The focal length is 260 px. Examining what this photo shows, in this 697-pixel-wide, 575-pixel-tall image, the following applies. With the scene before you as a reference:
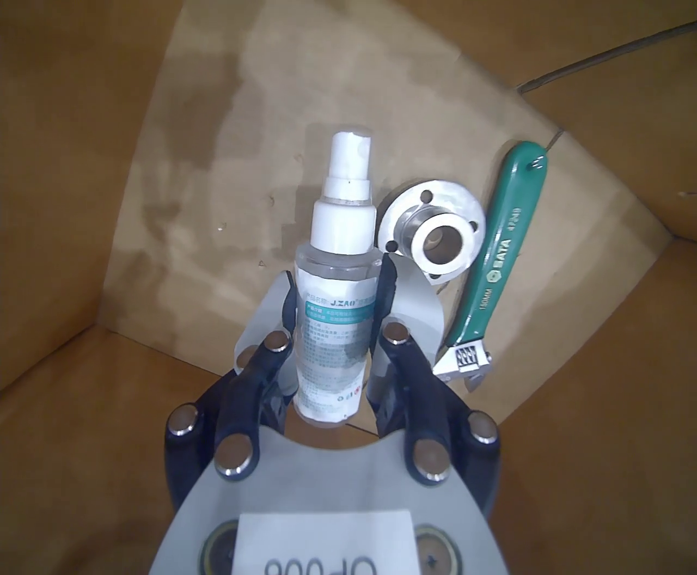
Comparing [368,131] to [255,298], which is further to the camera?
[255,298]

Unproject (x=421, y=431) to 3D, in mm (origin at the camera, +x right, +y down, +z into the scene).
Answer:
(19, 37, 61)

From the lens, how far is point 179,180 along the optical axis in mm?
130

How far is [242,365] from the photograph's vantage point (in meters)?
0.08

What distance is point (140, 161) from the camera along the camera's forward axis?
0.13 meters

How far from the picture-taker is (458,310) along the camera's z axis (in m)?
0.15

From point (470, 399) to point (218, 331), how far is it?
0.581ft

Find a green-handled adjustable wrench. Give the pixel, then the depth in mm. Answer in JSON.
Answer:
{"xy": [497, 255], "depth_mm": 133}

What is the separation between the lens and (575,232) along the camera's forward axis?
0.458 feet

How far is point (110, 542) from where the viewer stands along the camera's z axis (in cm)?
8.3

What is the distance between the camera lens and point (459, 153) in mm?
126

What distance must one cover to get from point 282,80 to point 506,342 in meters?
0.19

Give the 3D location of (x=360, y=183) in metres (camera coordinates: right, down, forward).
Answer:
(0.007, -0.034, 0.094)

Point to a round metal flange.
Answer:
[435, 231]

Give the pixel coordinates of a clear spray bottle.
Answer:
(337, 262)

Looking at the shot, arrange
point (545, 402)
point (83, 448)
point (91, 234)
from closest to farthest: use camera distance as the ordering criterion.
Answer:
point (83, 448), point (91, 234), point (545, 402)

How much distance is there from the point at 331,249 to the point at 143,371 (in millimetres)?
137

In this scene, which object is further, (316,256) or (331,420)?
(331,420)

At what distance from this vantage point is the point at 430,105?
11.9cm

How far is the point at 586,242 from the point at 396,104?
133 millimetres
